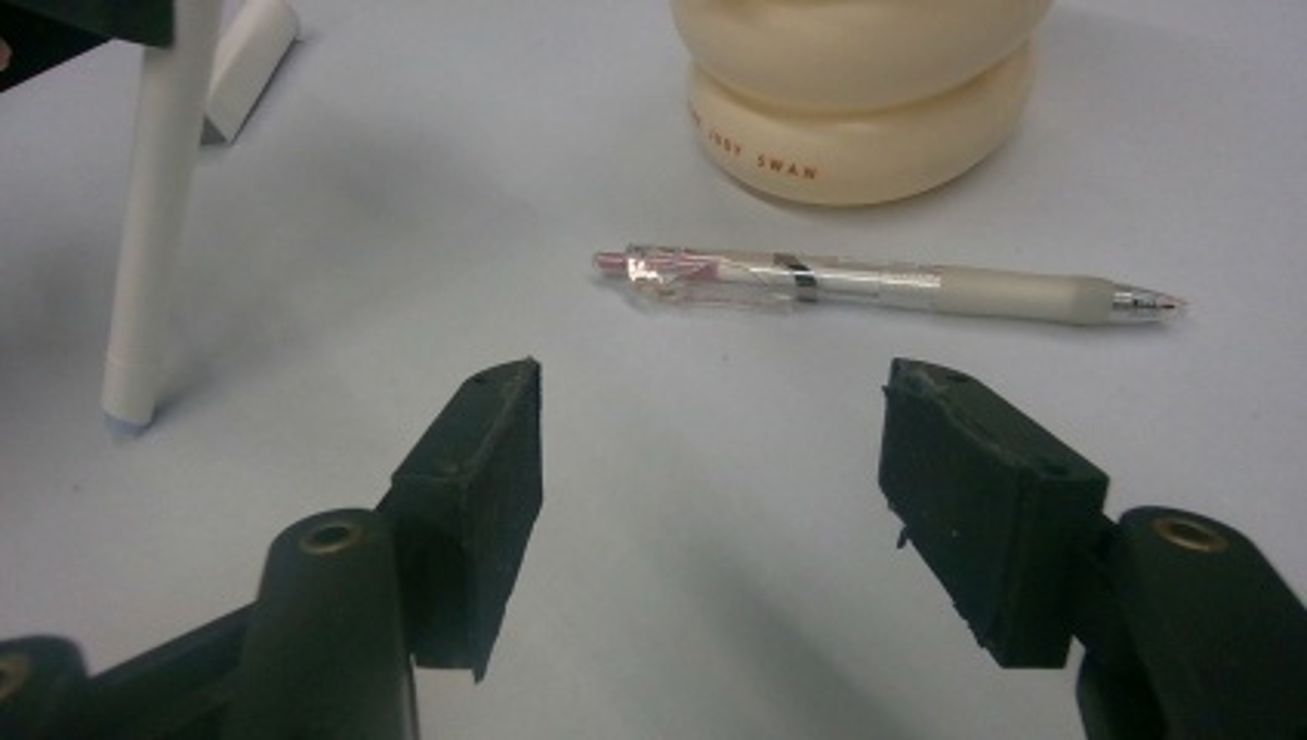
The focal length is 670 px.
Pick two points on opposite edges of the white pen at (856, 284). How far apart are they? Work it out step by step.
Real size ≈ 14.6 cm
Opposite edges: (598, 269), (1183, 304)
Apparent size = sqrt((1183 - 598)^2 + (304 - 269)^2) = 586 px
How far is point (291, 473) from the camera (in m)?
0.182
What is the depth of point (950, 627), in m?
0.129
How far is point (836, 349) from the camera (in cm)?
17.0
